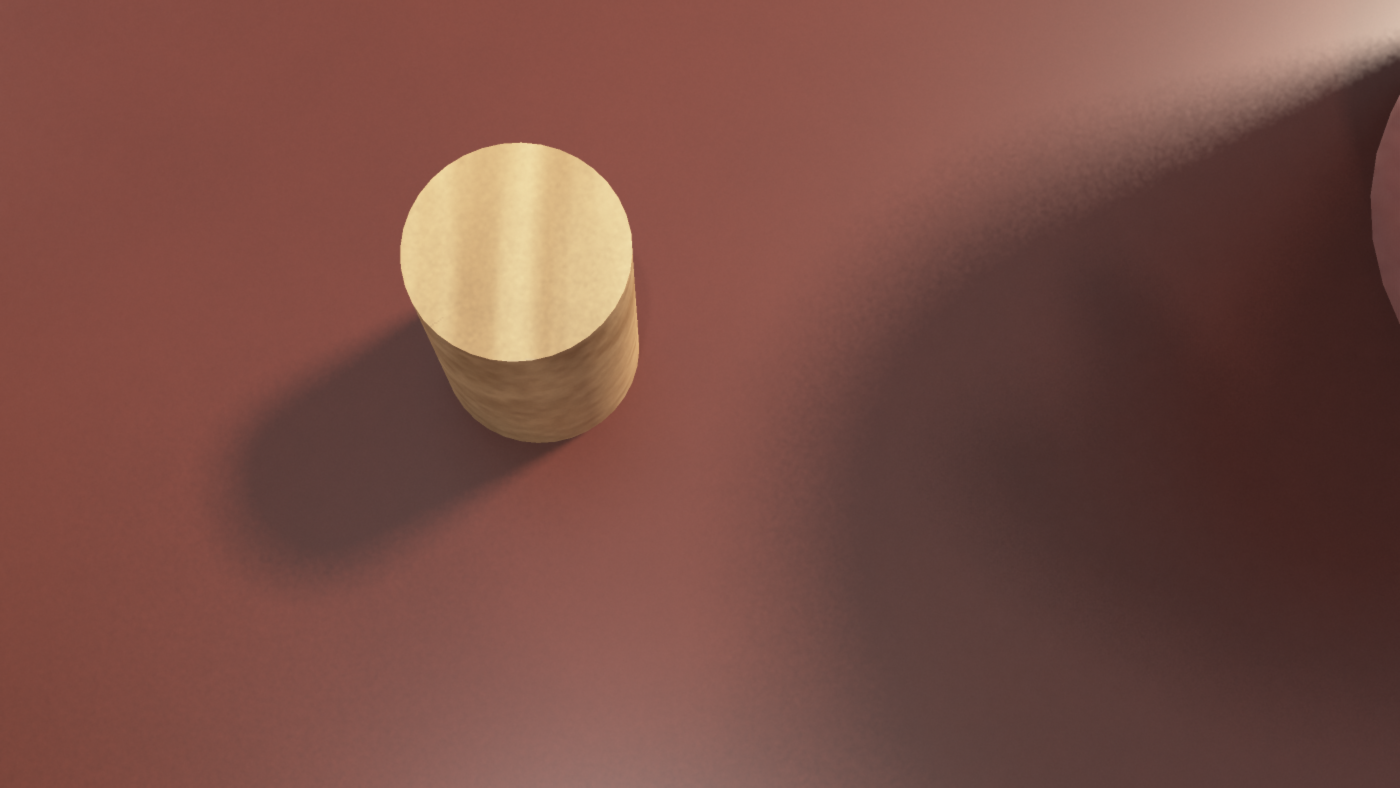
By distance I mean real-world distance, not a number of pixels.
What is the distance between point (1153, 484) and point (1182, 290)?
28mm

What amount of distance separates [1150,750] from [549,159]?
0.11 meters

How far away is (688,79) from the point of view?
0.820 feet

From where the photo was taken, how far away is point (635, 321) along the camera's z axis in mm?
223

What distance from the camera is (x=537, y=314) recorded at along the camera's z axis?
199 mm

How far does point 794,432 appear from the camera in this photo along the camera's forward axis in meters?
0.24

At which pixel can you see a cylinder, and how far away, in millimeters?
(525, 289), 200 millimeters

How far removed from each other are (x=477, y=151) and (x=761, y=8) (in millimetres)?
66

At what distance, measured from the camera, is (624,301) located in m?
0.20

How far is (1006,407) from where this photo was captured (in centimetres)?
23.8

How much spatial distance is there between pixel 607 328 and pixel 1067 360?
0.07 metres

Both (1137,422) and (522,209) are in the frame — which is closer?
(522,209)

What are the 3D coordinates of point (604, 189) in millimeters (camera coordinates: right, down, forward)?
(-11, -24, 203)

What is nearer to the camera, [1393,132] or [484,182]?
[484,182]

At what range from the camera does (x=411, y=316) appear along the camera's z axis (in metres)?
0.24

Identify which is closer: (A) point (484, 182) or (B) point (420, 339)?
(A) point (484, 182)

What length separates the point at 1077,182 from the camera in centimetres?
24.7

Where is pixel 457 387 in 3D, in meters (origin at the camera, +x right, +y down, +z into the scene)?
(-0.031, -0.001, 0.224)
